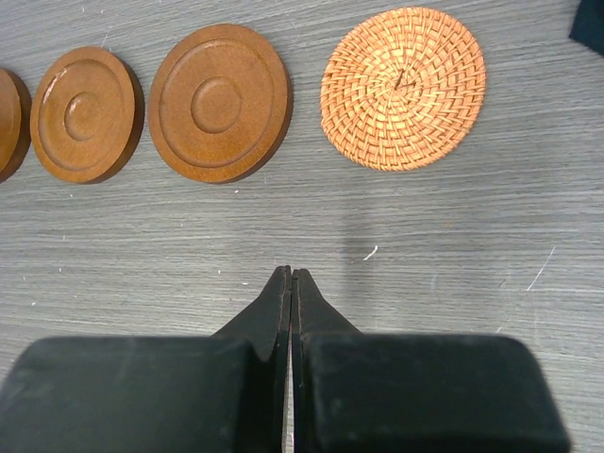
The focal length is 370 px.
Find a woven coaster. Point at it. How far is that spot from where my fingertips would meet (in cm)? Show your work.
Where the fingertips would meet: pixel (291, 275), depth ≈ 14.9 cm
Woven coaster: pixel (404, 88), depth ≈ 22.0 cm
Ahead = object depth - fingertip depth = 22.0 - 14.9 = 7.1 cm
Right of the fingertips ≈ 6.6 cm
Down from the fingertips ≈ -10.3 cm
Distance = sqrt(ahead^2 + right^2 + down^2) = sqrt(7.1^2 + 6.6^2 + (-10.3)^2) = 14.1 cm
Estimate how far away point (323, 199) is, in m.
0.240
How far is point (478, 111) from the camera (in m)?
0.209
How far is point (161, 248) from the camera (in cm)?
27.8
